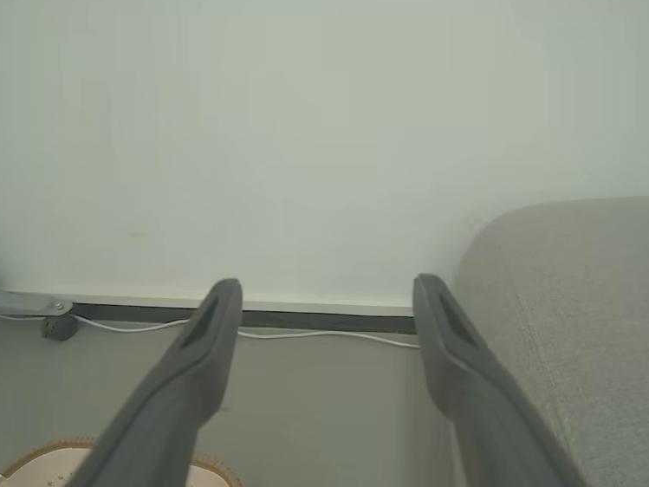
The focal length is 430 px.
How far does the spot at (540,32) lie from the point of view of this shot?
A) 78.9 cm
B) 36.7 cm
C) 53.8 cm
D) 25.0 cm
C

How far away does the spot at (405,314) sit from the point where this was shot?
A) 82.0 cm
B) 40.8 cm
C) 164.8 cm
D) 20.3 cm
A

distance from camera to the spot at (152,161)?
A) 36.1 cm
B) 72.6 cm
B

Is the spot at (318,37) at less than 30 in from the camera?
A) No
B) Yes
B

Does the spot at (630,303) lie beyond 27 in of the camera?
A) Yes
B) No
B

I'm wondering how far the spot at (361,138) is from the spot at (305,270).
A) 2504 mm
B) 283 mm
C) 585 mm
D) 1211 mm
B

